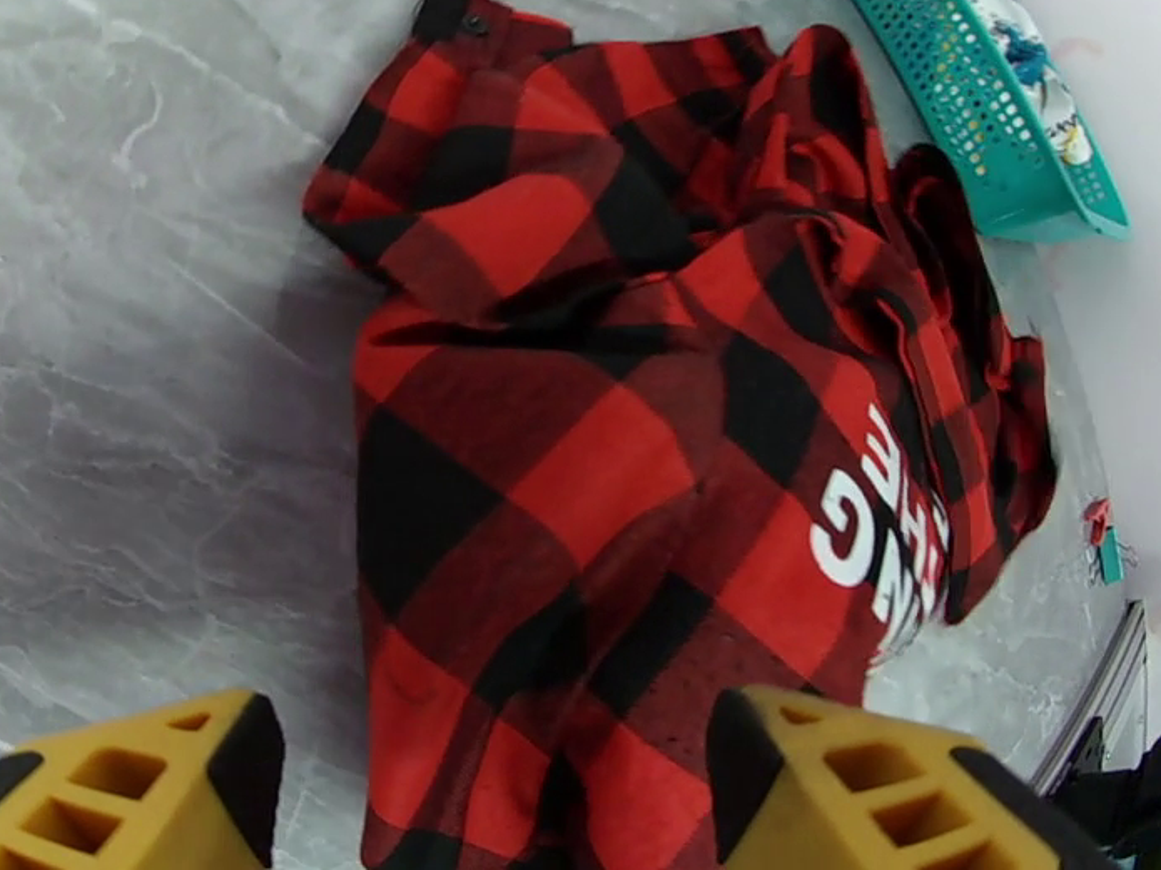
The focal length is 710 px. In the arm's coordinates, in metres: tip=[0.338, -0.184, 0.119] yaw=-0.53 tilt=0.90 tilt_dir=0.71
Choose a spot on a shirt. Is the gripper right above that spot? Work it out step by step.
Shirt: at (600, 440)
Where the gripper would land: (402, 687)
Offset right in the image ≈ 0.038 m
Offset up in the image ≈ 0.055 m
Image right, in the arm's axes = (cos(yaw), sin(yaw)) = (cos(-0.53), sin(-0.53)) = (0.863, -0.506)
Image up, in the arm's axes = (-sin(yaw), cos(yaw)) = (0.506, 0.863)
Move = offset right * image right + offset up * image up = 0.038 * (0.863, -0.506) + 0.055 * (0.506, 0.863) = (0.061, 0.028) m
Goal = tip + move = (0.338, -0.184) + (0.061, 0.028) = (0.399, -0.156) m
Length of the move = sqrt(0.061^2 + 0.028^2) = 0.067 m
Lined up (within 0.02 m)? 0.067 >= 0.02, so no
